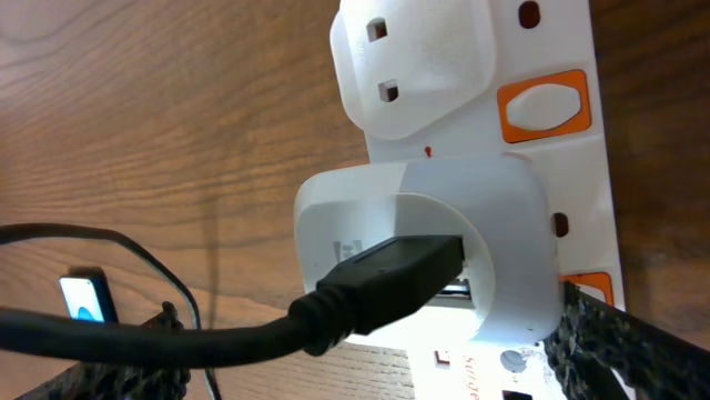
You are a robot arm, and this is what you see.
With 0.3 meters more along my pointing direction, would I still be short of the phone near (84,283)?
No.
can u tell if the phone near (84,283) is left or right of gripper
left
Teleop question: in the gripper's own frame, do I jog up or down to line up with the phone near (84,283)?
Down.
